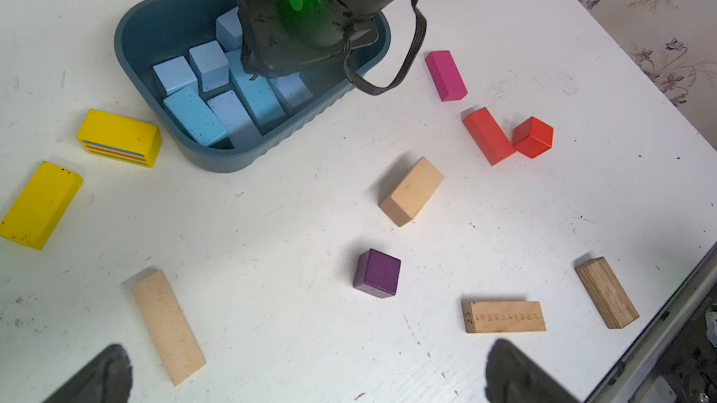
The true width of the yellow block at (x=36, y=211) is 3 cm.
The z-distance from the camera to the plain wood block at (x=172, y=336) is 27 cm.
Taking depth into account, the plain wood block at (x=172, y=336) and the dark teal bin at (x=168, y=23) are 26 cm apart.
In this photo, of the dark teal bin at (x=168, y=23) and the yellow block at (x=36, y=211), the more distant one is the dark teal bin.
